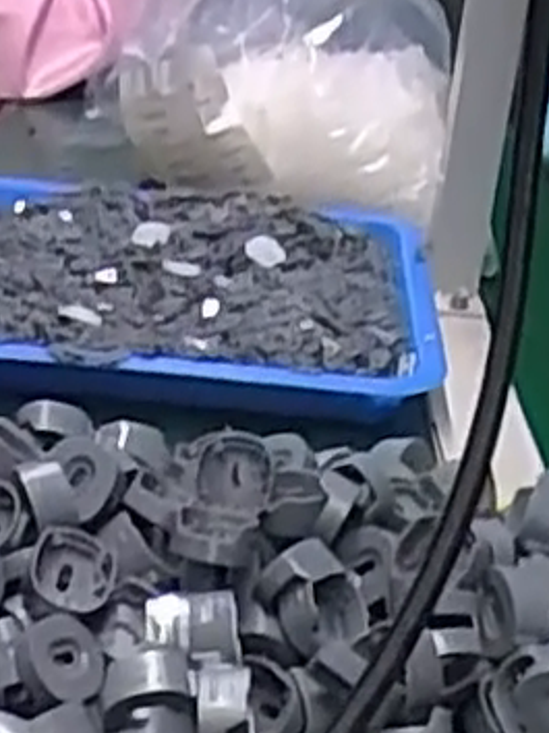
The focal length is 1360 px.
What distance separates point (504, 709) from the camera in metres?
0.403

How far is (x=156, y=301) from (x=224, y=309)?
0.138ft

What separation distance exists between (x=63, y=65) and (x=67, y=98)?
1.16 inches

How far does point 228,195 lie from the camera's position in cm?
82.7

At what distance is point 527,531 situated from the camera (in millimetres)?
445

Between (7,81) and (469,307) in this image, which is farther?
(7,81)

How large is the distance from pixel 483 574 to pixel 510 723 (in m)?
0.046

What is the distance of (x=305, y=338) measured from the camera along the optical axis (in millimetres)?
663

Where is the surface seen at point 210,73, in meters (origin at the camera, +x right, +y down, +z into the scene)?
(-0.041, -0.181, 0.865)

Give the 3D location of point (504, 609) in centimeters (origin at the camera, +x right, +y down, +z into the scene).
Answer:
(7.0, 7.5, 41.6)

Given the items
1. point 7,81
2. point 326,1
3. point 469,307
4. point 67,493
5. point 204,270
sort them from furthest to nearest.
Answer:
point 7,81 > point 326,1 > point 469,307 > point 204,270 > point 67,493

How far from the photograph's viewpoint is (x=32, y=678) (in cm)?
36.6

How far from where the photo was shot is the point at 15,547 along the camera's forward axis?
0.404 m

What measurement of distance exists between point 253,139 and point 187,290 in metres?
0.160

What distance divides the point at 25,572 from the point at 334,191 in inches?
20.37

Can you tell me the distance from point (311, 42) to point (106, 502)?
51.9cm

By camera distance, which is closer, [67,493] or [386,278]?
[67,493]

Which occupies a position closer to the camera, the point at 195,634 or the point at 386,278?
the point at 195,634

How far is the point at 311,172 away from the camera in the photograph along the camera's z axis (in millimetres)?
863

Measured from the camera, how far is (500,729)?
399 millimetres

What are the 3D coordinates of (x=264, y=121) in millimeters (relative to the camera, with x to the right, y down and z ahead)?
(-7, -150, 854)

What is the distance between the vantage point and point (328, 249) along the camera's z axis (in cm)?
79.8

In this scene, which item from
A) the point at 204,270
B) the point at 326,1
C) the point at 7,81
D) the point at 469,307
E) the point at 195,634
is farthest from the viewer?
the point at 7,81
